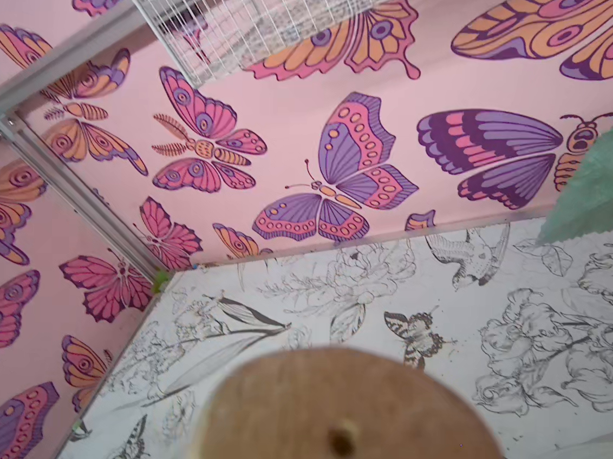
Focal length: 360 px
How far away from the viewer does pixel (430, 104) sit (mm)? 430 millimetres
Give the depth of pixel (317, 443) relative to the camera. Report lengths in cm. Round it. 8 centimetres
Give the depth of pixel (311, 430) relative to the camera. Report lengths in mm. 83 millimetres
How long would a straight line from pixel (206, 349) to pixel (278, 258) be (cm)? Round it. 18 centimetres
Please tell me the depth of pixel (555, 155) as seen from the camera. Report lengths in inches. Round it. 17 inches
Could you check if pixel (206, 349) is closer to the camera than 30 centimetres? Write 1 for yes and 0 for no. 0
